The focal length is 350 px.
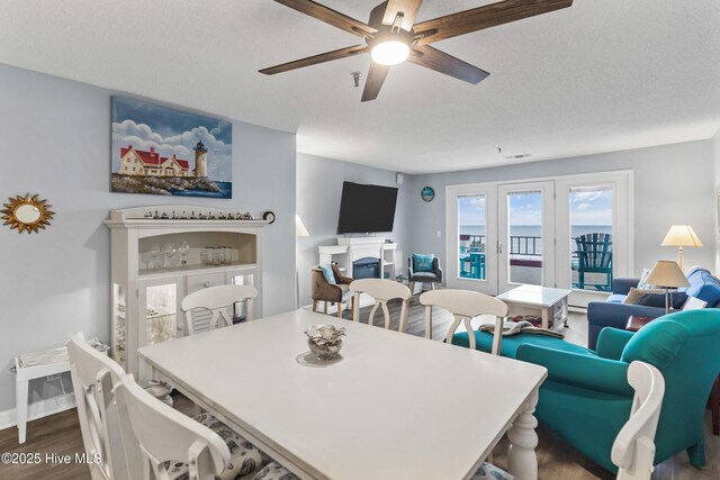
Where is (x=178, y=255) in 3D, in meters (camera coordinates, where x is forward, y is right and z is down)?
(3.28, -1.68, 0.15)

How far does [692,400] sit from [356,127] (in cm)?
341

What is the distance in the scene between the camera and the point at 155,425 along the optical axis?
0.77 metres

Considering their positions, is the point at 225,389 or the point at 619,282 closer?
the point at 225,389

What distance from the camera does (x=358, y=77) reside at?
2.54 meters

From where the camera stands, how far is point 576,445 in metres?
1.92

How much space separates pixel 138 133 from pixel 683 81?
4.28 meters

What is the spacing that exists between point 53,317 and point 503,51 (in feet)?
12.0

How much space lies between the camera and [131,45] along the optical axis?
7.02 ft

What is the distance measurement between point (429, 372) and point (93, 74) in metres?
3.01

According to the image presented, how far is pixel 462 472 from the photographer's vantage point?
84cm

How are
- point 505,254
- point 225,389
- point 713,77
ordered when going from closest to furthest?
point 225,389, point 713,77, point 505,254

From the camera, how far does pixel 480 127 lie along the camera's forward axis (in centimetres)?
389

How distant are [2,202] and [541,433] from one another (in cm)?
391

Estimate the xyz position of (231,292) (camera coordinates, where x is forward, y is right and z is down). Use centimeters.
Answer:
(226, -82, 34)

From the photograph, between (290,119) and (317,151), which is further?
(317,151)

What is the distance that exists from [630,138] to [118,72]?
5421 mm

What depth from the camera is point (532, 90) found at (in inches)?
112

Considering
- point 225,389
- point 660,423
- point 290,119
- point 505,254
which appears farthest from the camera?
point 505,254

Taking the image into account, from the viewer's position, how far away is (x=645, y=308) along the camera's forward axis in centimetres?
311

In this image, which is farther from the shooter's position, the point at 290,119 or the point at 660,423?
the point at 290,119

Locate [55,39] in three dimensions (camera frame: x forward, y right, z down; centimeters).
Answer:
(207, -178, -117)

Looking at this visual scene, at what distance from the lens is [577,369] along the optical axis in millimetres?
1818
